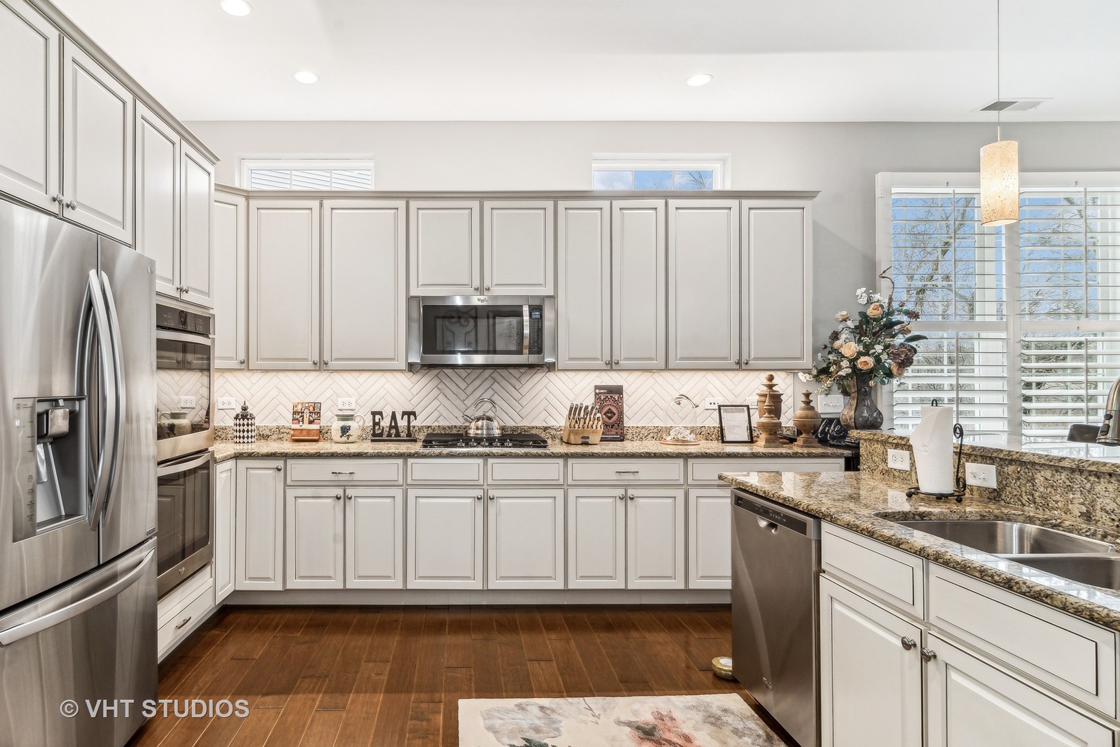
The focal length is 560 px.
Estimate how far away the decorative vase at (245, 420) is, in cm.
361.0
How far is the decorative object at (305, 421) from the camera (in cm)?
367.0
